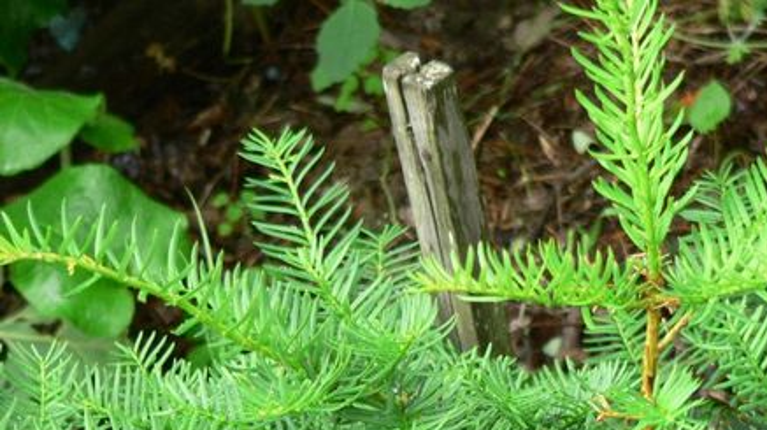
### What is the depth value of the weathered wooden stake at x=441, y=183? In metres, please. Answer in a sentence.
The weathered wooden stake at x=441, y=183 sits 1.393 m from the camera.

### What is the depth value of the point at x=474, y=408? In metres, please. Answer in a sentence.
The point at x=474, y=408 sits 1.031 m from the camera.

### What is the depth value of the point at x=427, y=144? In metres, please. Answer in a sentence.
The point at x=427, y=144 sits 1.371 m from the camera.

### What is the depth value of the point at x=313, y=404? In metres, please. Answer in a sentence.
The point at x=313, y=404 sits 0.957 m from the camera.

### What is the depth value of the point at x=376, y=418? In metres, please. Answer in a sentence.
The point at x=376, y=418 sits 0.994 m from the camera.

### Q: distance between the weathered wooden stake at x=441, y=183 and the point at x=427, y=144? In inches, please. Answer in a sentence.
Going straight from the weathered wooden stake at x=441, y=183 to the point at x=427, y=144 covers 1.2 in.

